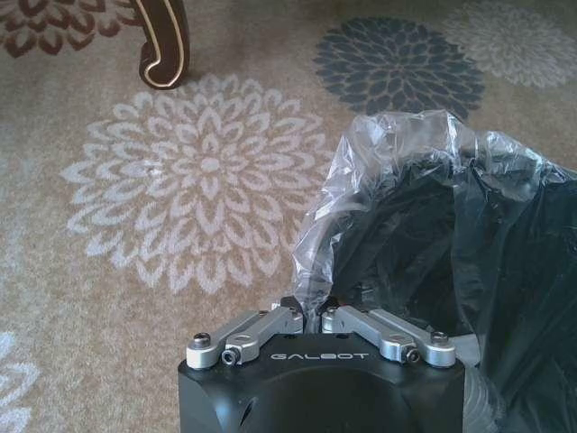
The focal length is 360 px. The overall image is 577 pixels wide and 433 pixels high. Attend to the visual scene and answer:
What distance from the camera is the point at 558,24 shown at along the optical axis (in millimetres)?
912

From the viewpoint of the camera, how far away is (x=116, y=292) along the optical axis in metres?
0.476

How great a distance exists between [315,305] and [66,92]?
0.683 metres

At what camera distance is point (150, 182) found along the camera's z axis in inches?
22.26

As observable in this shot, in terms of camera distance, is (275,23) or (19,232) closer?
(19,232)

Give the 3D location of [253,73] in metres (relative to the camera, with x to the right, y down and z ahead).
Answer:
(-0.072, -0.297, 0.712)

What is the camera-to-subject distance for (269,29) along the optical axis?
2.584ft

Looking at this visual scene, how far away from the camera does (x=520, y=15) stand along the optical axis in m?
0.917

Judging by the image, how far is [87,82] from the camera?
656 millimetres

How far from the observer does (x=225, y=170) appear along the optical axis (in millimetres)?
592

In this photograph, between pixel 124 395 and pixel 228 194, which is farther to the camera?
pixel 228 194

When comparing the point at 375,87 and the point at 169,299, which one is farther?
the point at 375,87

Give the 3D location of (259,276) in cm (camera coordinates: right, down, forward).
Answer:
(-4.3, 7.8, 50.8)

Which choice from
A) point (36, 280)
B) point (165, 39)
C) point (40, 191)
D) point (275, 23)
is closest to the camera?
point (36, 280)

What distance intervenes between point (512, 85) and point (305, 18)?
1.600 ft

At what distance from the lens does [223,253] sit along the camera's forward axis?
0.519 m

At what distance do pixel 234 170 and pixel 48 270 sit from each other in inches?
11.96

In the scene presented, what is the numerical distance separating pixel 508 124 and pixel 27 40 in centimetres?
97.1

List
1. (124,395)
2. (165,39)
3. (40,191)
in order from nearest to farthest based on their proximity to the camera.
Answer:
(124,395) → (40,191) → (165,39)

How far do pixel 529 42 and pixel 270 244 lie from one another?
2.760 ft

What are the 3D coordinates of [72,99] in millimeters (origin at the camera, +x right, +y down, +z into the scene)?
(-389, -218, 632)

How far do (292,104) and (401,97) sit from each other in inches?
8.94

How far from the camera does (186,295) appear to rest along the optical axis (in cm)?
48.4
